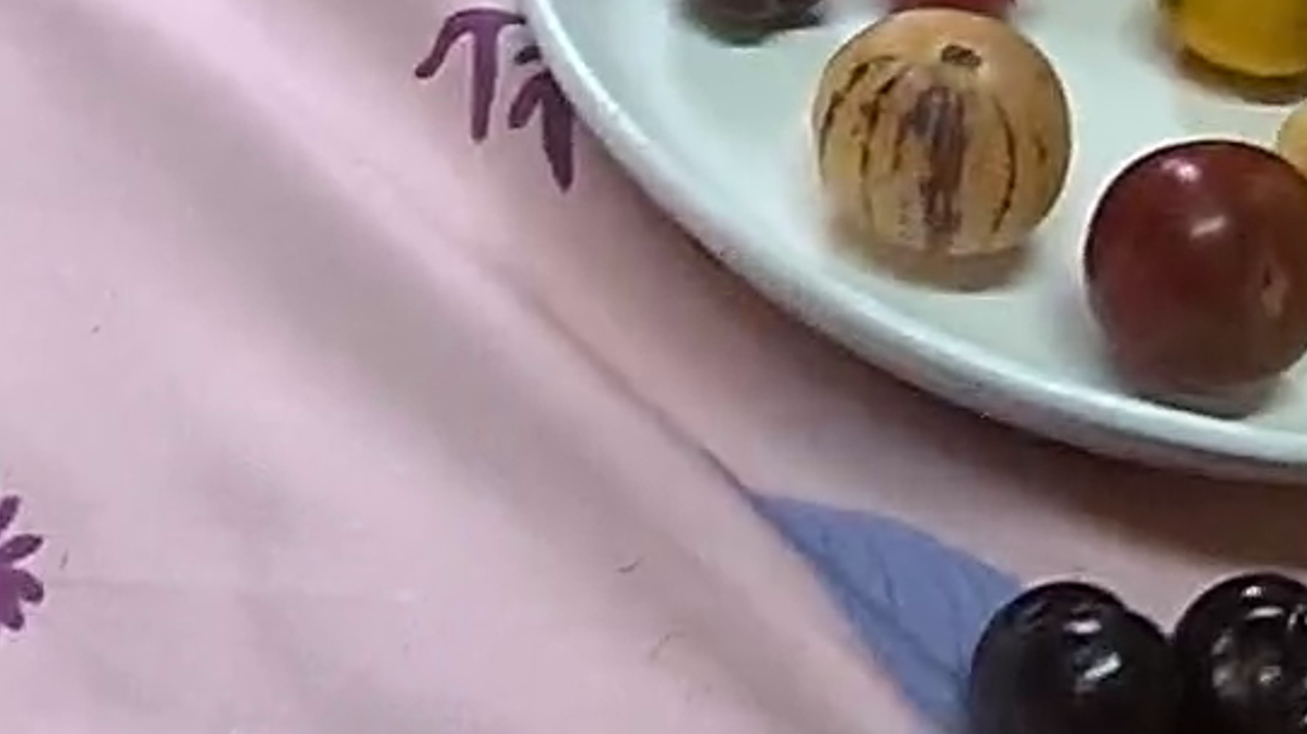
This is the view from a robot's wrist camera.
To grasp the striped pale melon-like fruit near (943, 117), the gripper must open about 4.0 cm.
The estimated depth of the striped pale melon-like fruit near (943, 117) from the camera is 22.0 cm.
